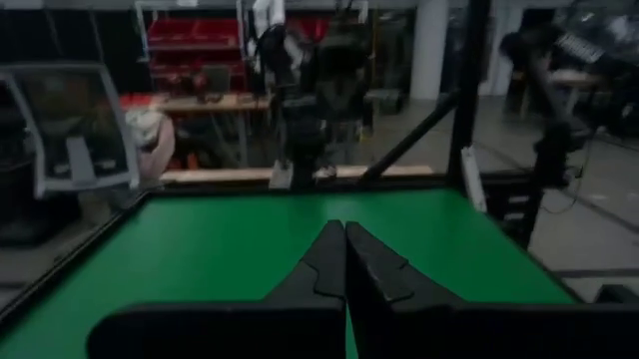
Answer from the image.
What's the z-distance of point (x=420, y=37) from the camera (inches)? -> 185 in.
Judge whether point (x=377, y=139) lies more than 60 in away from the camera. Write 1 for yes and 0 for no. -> 1
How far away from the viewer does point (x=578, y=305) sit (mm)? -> 36 mm.
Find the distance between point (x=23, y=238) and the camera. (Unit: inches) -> 81 in.
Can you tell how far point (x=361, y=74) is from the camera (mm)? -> 469 mm.
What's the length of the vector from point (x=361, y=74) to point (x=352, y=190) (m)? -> 0.33 m.
